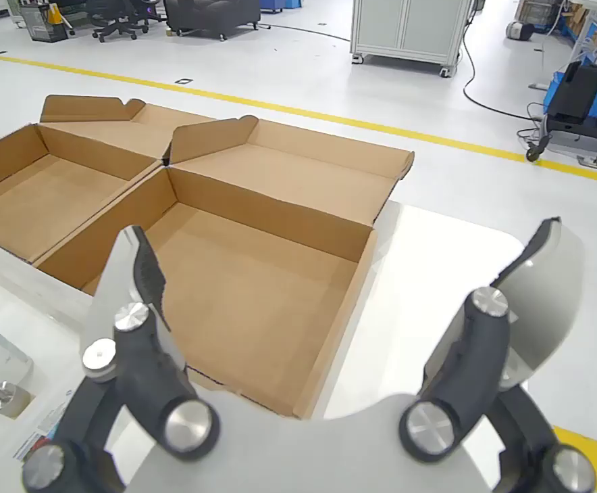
Query: how far between the spot at pixel (317, 182) and the spot at pixel (579, 411)
(Unit: centimetres)
Result: Around 91.2cm, point to point.
Query: How far is the spot at pixel (240, 316) to the spot at pixel (63, 141), in centimetres?
Result: They're about 48.6cm apart.
Query: How far is the spot at pixel (255, 212) away from the spot at pixel (265, 105), in centimetres?
Result: I get 179.4cm.
Query: what depth is the spot at pixel (317, 182) at
(Unit: centimetres)
Result: 48.7cm or so.
Query: Of the two, the spot at pixel (579, 411) and the spot at pixel (265, 105), which one is farther back?
Result: My answer is the spot at pixel (265, 105).
